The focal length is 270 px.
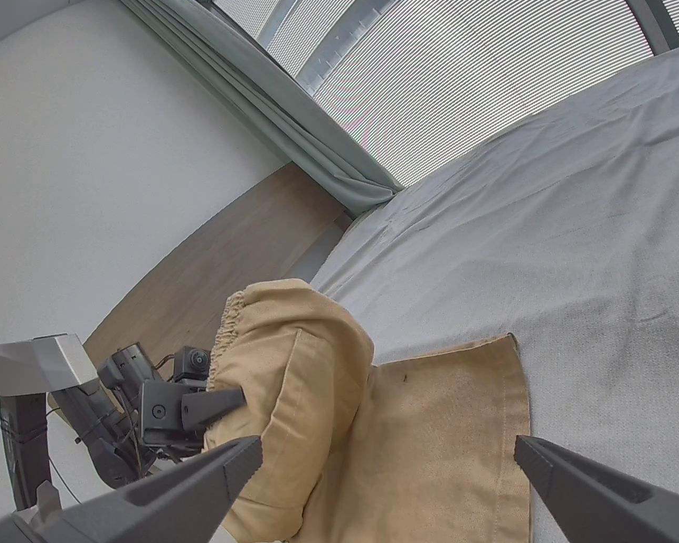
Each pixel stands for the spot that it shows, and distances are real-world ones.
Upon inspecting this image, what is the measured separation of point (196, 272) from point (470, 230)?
37.94 inches

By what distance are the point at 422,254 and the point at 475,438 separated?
0.39 meters

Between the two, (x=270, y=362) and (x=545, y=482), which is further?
(x=270, y=362)

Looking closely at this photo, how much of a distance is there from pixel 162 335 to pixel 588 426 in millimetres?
1092

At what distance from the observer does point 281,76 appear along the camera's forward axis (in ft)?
3.76

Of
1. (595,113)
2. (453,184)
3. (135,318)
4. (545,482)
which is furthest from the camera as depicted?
(135,318)

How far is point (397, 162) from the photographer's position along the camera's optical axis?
1256 mm

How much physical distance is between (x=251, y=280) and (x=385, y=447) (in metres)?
0.98

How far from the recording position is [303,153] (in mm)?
1318

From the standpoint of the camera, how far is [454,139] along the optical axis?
106.7 cm

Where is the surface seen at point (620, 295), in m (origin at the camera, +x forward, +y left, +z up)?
(0.151, -0.227, -0.013)

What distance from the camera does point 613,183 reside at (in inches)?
9.36

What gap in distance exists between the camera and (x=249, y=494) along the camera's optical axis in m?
0.15

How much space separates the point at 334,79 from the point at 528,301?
4.246 ft

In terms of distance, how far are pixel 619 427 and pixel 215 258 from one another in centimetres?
118.9

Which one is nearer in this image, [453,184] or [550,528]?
[550,528]

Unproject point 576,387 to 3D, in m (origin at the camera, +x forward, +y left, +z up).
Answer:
(0.138, -0.167, -0.080)

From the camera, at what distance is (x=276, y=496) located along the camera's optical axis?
157mm

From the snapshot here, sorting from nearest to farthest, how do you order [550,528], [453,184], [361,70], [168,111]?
[550,528]
[453,184]
[361,70]
[168,111]

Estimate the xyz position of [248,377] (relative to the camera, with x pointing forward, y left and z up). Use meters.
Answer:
(0.177, 0.064, -0.070)

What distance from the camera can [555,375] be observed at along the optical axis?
0.520 ft

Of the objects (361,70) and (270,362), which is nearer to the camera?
(270,362)

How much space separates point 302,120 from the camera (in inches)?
48.44
